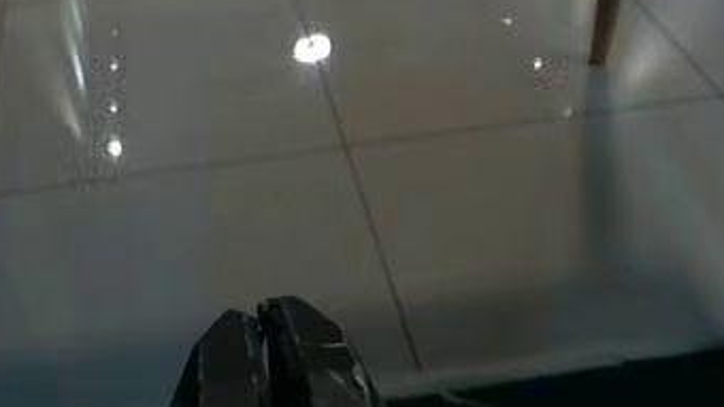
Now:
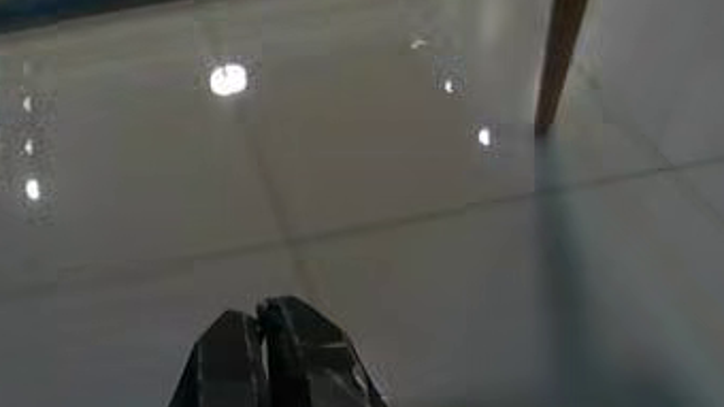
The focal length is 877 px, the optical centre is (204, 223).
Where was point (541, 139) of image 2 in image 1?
[594, 70]
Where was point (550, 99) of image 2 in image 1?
[604, 26]
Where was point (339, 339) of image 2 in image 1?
on the gripper
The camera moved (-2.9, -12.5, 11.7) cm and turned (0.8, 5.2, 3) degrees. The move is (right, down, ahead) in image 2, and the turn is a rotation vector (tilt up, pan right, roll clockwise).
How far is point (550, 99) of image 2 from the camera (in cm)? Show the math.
Match in image 1: (604, 26)
Lens distortion: small
Corrected for the turn = (604, 26) rotated by (-0.8, -5.2, -3) degrees = (500, 28)
Disparity in y = 28 - 99 = -71 px
Pixels from centre = 28 - 223 = -195 px
Depth = (focal length * move down - pixels from centre * move ahead) / disparity = (877 * (-12.5) - (-195) * 11.7) / (-71) = (-10962.5 - (-2281.5)) / (-71) = -8681 / (-71) = 122.3 cm
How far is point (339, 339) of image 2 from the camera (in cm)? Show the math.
Match in image 1: it moves with the camera, so can't triangulate
Estimated depth: about 9.8 cm
